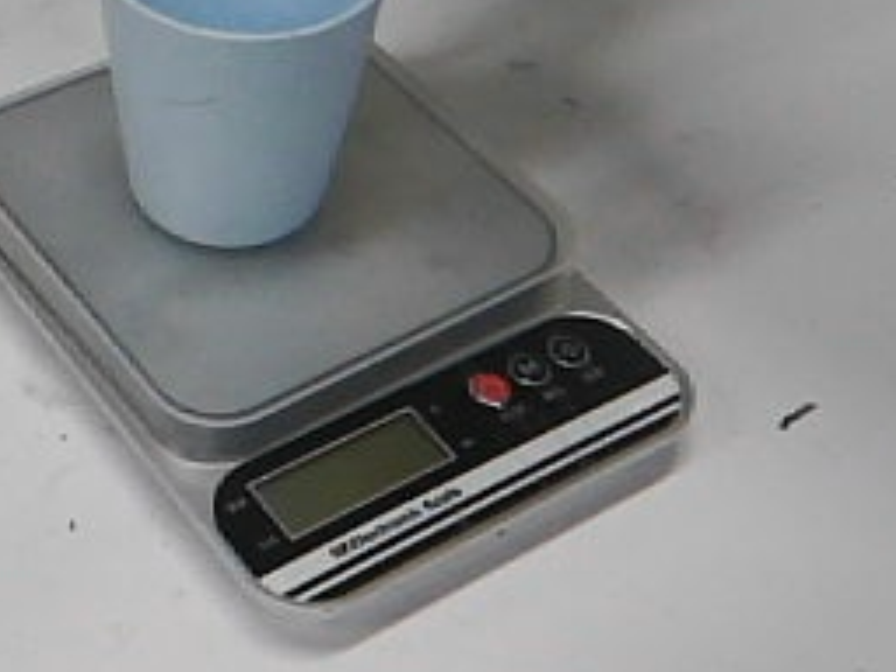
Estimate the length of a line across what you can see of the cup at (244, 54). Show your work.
Actual span ~ 6.4 cm
Endpoints: (110, 54), (365, 54)
Apparent span = 365 - 110 = 255 px
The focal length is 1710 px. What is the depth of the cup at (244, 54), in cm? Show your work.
Distance from the camera = focal length * actual span / apparent span = 1710 * 6.4 / 255 = 42.9 cm
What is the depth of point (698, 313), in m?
0.523
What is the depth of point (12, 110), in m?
0.514
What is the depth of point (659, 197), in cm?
55.9
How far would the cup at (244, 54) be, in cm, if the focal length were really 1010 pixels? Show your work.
Distance from the camera = focal length * actual span / apparent span = 1010 * 6.4 / 255 = 25.3 cm
